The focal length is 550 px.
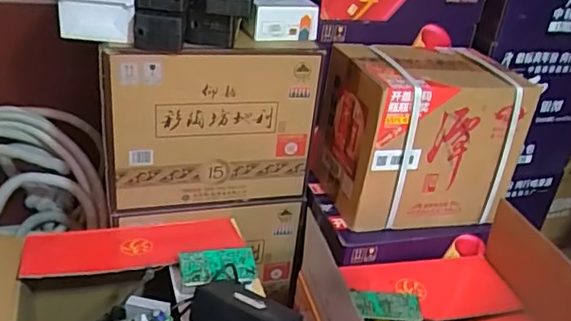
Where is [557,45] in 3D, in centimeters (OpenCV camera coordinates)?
(55.9, -23.6, 113.3)

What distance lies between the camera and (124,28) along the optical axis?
876 mm

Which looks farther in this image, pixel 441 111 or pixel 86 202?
pixel 86 202

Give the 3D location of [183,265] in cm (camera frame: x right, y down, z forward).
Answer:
(-16.8, 17.5, 91.2)

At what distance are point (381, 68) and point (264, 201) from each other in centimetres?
35.7

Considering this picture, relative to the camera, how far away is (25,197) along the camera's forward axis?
1352mm

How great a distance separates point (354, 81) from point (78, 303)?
67.5 centimetres

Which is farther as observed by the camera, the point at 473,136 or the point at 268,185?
the point at 268,185

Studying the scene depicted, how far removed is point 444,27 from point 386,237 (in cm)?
44.2

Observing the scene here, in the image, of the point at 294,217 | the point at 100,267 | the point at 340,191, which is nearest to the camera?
the point at 100,267

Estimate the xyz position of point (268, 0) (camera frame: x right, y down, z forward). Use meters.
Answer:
(-0.031, -0.299, 1.027)

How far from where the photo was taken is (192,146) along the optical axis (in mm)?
1003

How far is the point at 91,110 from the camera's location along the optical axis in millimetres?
1275

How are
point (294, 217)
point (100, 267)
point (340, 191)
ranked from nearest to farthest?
point (100, 267)
point (340, 191)
point (294, 217)

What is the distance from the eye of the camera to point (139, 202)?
1022 millimetres

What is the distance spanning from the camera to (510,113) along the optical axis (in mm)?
956

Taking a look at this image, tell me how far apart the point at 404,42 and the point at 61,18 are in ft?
2.105

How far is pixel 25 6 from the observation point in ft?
3.723

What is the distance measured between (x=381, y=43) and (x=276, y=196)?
372 millimetres

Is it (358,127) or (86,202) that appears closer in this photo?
(358,127)

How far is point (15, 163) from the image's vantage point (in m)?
1.240

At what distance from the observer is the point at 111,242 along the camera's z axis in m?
0.977

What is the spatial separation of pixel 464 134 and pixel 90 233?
0.688 m
